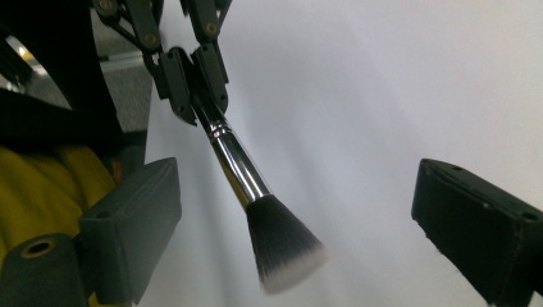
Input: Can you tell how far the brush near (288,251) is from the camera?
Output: about 91 mm
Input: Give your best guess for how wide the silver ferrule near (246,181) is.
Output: about 12 mm
